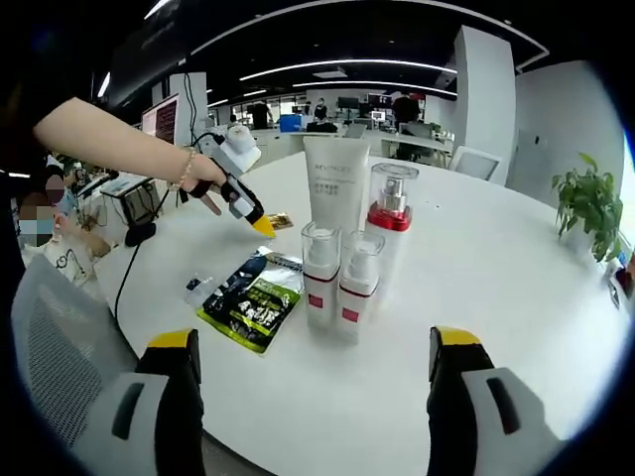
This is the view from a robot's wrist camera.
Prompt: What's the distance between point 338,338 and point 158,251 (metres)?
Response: 0.401 m

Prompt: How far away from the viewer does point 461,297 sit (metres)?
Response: 0.238 m

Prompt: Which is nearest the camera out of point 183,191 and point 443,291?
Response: point 443,291

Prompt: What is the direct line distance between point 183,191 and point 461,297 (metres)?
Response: 0.977 m

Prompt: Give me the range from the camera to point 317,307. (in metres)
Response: 0.196 m

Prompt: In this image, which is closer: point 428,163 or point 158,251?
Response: point 158,251

